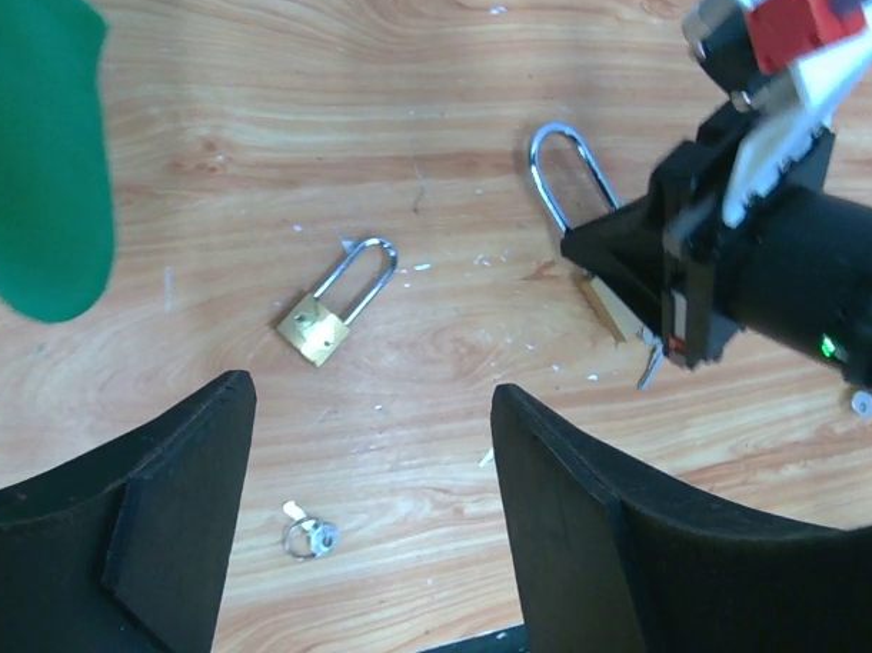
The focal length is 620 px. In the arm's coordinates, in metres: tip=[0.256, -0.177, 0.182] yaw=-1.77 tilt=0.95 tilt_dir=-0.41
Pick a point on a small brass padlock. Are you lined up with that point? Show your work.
Small brass padlock: at (315, 327)
Spot straight below the gripper: (273, 364)
Gap right in the image ≈ 0.019 m
Gap up in the image ≈ 0.019 m
Image right, in the arm's axes = (cos(yaw), sin(yaw)) = (cos(-1.77), sin(-1.77)) = (-0.198, -0.980)
Image up, in the arm's axes = (-sin(yaw), cos(yaw)) = (0.980, -0.198)
Move = gap right × image right + gap up × image up = 0.019 × (-0.198, -0.980) + 0.019 × (0.980, -0.198) = (0.015, -0.022) m
Target = tip + move = (0.256, -0.177) + (0.015, -0.022) = (0.271, -0.199) m
Length of the move = √(0.015² + (-0.022)²) = 0.027 m
Lined up (within 0.02 m)? 0.027 ≥ 0.02, so no
